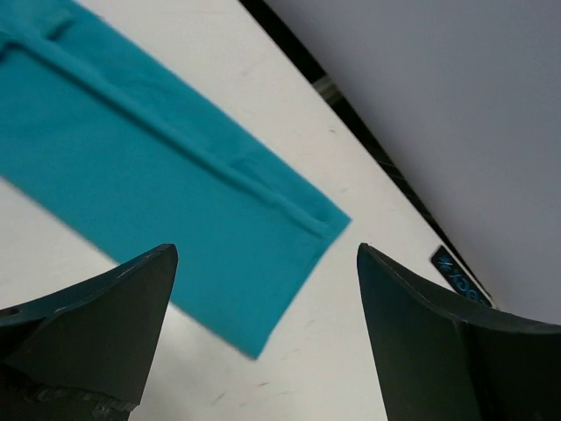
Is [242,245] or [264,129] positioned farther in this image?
[264,129]

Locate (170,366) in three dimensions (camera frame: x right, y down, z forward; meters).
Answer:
(-0.103, 0.141, 0.319)

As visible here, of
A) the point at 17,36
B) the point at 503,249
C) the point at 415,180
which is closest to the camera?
the point at 17,36

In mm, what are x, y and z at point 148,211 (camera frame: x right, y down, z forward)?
(-134, -4, 346)

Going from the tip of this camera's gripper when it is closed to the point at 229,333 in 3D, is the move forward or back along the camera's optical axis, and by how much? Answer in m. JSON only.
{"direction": "forward", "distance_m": 0.191}

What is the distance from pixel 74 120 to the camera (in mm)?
346

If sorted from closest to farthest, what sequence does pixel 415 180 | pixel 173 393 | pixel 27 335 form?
pixel 27 335, pixel 173 393, pixel 415 180

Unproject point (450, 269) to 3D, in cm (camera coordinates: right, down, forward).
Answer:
(22.5, 7.1, 45.1)

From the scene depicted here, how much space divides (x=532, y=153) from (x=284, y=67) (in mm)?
301

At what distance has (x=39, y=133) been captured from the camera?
33.3cm

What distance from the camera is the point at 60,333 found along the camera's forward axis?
7.2 cm

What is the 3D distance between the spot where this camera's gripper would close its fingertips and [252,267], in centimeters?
22.0

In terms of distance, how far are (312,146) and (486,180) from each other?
0.669 ft

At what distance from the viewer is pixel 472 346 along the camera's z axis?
63 mm

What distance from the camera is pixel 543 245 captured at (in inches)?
14.84

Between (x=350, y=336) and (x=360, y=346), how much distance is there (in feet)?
0.055

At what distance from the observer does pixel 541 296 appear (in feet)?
1.367

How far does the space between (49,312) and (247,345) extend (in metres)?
0.290

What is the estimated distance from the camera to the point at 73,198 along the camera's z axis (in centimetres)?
32.8

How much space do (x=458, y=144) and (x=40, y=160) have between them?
437mm

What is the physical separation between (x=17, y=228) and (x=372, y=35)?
1.353 ft

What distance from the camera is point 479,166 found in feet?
1.250

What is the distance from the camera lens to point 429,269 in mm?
439

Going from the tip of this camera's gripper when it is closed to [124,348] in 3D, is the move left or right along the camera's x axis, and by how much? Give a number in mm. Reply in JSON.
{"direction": "left", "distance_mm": 40}

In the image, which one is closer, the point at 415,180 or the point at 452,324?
the point at 452,324

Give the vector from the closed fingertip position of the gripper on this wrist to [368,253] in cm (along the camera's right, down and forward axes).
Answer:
(4.1, -0.2, -1.3)

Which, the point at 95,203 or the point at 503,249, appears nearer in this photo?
the point at 95,203
